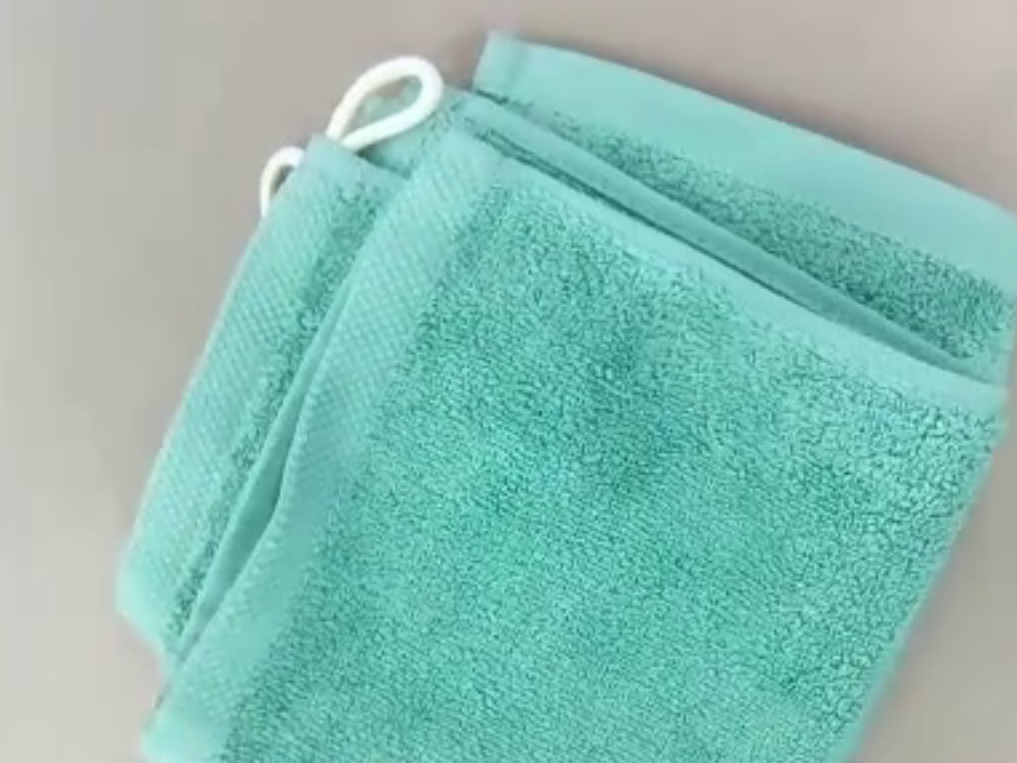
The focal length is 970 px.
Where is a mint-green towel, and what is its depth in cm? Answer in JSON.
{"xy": [588, 425], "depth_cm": 23.9}
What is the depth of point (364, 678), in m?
0.240
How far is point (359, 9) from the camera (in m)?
0.242
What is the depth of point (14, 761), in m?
0.310
